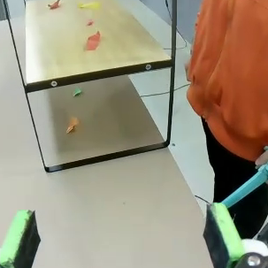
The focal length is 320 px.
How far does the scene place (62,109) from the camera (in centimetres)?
62.0

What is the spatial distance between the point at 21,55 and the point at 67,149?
1.355ft

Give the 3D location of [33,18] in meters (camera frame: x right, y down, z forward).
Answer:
(-0.198, -0.231, 0.584)

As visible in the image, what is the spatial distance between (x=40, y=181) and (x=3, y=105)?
0.798ft

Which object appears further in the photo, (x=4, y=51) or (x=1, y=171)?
(x=4, y=51)

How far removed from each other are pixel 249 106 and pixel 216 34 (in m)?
0.173

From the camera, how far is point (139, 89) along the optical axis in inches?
88.14

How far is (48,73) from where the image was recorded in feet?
1.340

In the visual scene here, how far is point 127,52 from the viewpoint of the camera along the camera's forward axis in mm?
448

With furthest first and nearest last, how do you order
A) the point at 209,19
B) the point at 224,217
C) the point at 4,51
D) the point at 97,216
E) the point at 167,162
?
1. the point at 4,51
2. the point at 209,19
3. the point at 167,162
4. the point at 97,216
5. the point at 224,217

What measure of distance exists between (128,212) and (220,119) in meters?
0.384

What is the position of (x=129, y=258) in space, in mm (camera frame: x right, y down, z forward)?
(-3, 157, 381)

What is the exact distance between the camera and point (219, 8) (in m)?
0.615

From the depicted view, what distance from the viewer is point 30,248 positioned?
0.123 meters

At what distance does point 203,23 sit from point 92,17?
0.281m

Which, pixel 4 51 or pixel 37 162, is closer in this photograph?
pixel 37 162

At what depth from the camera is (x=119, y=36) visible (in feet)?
1.614

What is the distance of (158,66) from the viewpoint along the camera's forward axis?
430 millimetres

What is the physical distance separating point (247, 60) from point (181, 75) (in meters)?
1.854

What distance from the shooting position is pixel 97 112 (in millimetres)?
610

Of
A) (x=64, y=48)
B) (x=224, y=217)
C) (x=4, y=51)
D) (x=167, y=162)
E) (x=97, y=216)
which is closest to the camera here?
(x=224, y=217)

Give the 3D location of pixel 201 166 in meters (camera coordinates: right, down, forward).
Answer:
(0.366, 0.176, 1.682)

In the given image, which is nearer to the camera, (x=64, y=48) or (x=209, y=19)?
(x=64, y=48)
